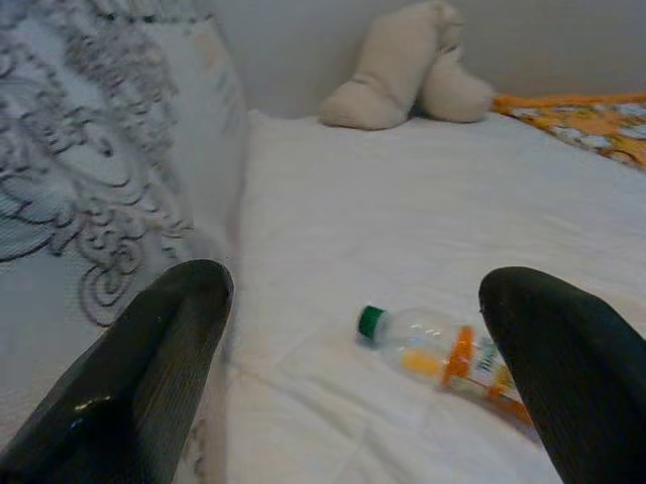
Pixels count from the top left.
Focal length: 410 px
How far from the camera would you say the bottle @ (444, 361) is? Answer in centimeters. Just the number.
35.0

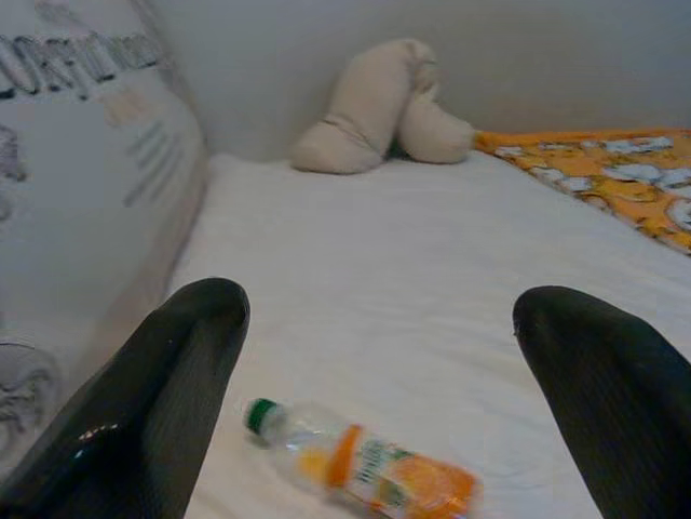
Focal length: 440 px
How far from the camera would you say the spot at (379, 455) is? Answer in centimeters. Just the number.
31.3

